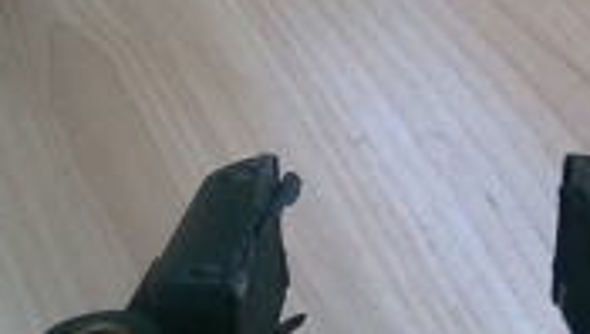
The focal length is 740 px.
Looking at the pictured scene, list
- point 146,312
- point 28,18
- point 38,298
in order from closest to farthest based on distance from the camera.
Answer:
point 146,312 → point 38,298 → point 28,18

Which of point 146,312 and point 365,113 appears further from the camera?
point 365,113

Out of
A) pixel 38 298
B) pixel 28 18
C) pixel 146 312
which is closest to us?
pixel 146 312

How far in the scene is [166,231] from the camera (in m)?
0.206

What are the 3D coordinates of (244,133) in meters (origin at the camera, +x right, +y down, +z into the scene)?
(-0.014, -0.010, 0.217)

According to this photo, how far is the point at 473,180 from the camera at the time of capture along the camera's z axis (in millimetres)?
197

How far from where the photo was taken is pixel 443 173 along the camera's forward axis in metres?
0.200

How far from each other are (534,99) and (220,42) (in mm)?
98

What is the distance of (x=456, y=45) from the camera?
0.219 meters

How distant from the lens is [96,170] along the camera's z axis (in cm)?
21.9

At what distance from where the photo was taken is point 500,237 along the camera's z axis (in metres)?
0.188

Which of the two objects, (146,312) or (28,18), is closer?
(146,312)

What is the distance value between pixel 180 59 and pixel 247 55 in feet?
0.070

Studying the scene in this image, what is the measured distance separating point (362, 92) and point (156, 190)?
6.6 centimetres

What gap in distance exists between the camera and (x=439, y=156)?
0.202 metres

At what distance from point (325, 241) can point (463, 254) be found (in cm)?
3.7

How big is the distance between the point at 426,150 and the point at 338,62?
0.132 feet

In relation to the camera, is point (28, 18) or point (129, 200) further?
point (28, 18)

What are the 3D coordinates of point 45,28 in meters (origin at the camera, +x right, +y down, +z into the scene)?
(-0.081, -0.045, 0.248)

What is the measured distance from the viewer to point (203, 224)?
0.086 meters

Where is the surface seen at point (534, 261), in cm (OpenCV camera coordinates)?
(6.2, 2.4, 18.4)

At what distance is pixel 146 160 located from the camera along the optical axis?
8.58 inches

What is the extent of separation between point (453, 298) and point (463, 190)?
31 millimetres
